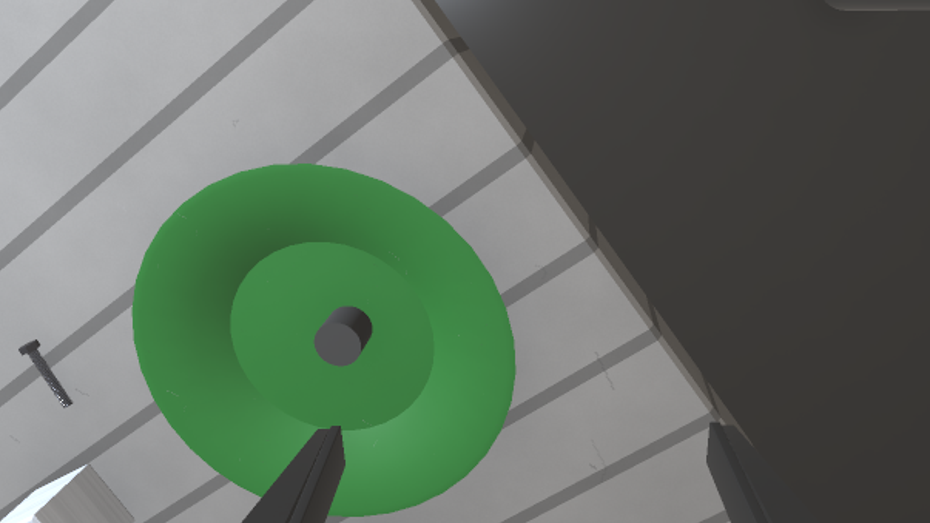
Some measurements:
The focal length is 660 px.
Query: How far in the gripper's pointing direction does the bolt lie beyond the fingertips?
Result: approx. 10.5 cm
Query: Where does the bolt sit laterally compared with the fingertips?
Result: left 19.2 cm
Query: Between the cap and the plate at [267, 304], which lies closer to the gripper fingers?
Result: the cap
